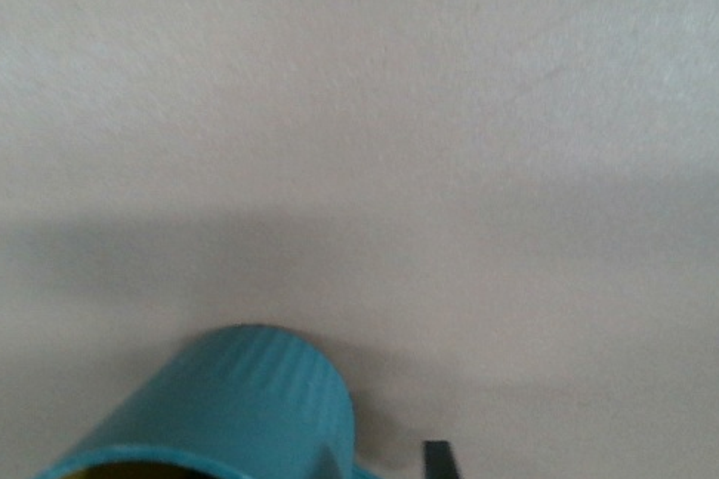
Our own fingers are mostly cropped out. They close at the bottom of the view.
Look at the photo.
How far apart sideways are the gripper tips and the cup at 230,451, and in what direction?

left: 0.7in

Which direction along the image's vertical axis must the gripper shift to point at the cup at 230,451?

up

